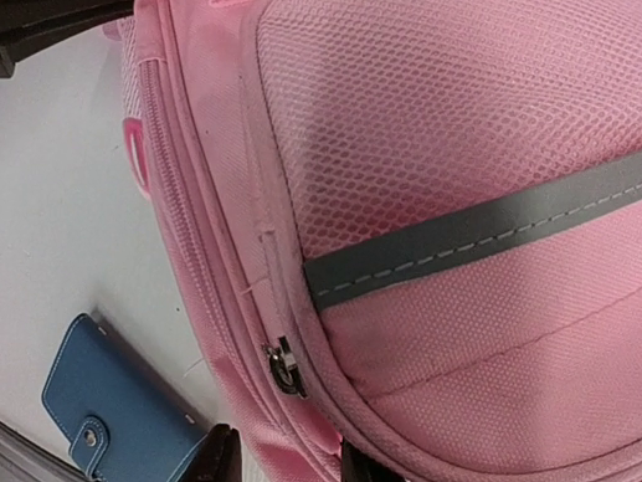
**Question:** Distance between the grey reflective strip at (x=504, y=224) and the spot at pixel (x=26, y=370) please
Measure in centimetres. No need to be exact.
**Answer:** Roughly 30 centimetres in a straight line.

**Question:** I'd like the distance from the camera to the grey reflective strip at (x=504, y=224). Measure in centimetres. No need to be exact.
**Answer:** Somewhere near 9 centimetres.

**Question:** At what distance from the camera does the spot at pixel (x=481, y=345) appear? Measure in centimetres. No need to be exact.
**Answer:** It's roughly 9 centimetres from the lens.

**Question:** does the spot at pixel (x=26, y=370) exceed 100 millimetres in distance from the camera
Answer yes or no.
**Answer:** yes

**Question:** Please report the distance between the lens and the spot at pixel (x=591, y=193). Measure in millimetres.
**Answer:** 85 millimetres.

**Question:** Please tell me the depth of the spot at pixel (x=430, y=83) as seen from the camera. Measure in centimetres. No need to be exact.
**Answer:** About 9 centimetres.

